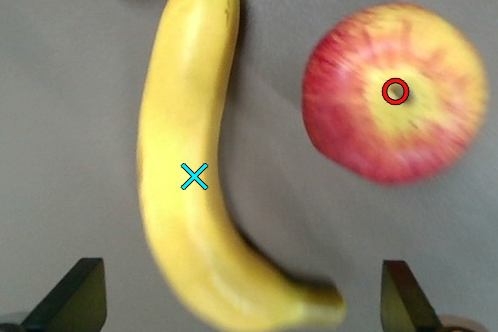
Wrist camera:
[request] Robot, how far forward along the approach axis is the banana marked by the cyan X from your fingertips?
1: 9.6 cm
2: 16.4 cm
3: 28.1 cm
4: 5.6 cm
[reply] 4
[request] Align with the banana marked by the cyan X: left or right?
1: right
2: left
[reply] 2
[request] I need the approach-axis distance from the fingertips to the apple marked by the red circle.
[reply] 1.7 cm
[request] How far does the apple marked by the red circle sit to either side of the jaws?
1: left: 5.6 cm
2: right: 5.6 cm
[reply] 2
